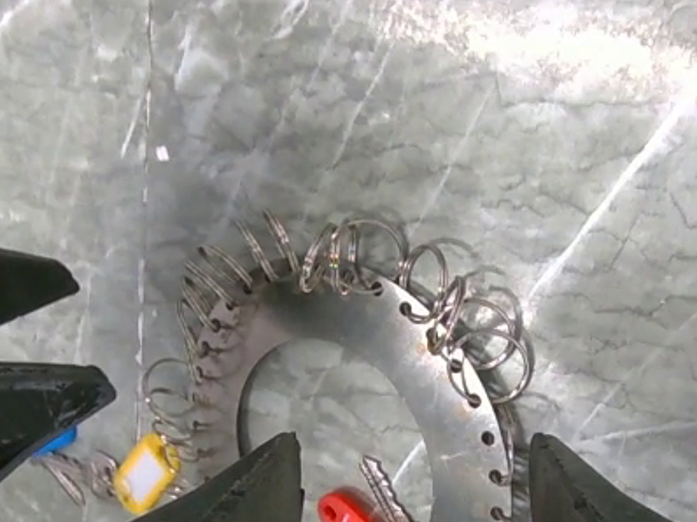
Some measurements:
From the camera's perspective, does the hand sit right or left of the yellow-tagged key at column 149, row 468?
Right.
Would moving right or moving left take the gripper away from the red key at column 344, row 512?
Right.
